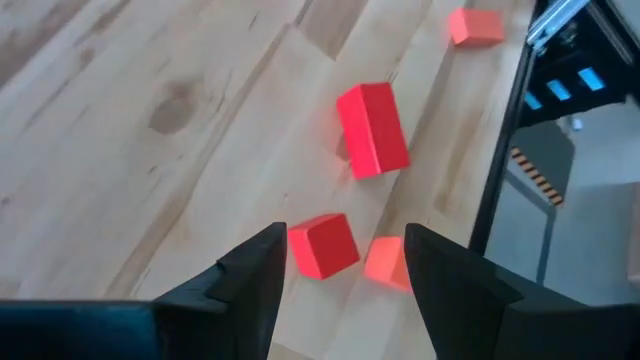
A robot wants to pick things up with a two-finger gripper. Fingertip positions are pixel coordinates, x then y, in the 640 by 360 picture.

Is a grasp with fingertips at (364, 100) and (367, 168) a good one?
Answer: No

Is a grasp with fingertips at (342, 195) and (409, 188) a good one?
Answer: No

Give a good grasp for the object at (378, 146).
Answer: [[320, 141], [404, 128]]

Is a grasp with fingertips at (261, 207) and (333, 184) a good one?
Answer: No

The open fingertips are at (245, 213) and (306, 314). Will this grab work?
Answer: No

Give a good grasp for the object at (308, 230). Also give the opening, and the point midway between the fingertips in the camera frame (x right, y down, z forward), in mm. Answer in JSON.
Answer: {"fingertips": [[307, 302], [326, 191]], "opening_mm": 71, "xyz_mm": [-3, 40, 209]}

